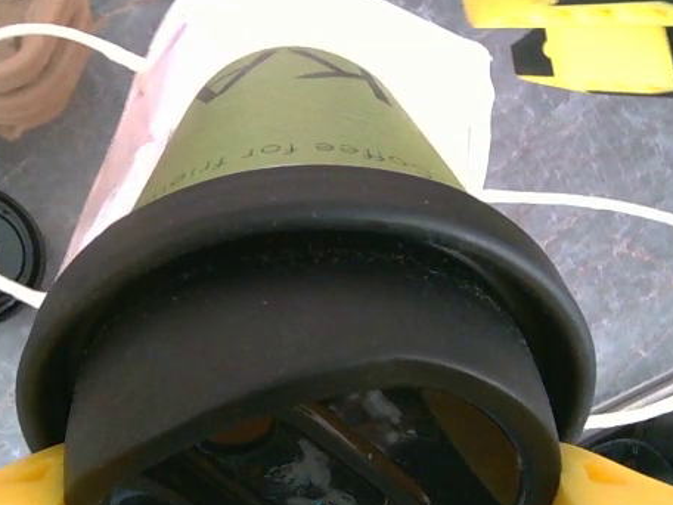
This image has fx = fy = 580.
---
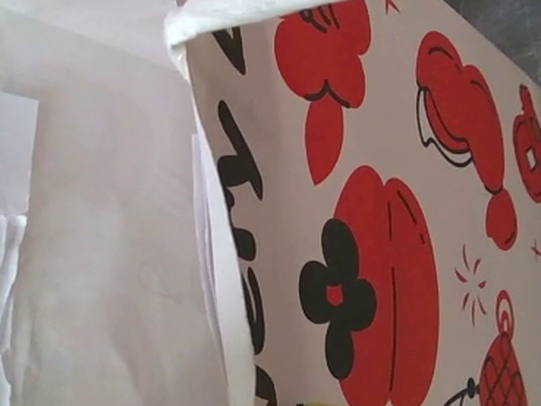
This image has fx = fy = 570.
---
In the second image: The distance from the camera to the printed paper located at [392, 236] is 13 cm.
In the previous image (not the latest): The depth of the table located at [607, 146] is 61 cm.
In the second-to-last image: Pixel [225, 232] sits 7 cm from the camera.
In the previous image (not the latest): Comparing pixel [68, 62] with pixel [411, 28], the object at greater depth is pixel [68, 62].
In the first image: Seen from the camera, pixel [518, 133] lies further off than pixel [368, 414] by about 49 cm.
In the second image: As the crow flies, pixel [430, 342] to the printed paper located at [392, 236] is 3 cm.
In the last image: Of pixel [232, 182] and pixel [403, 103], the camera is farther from pixel [403, 103].
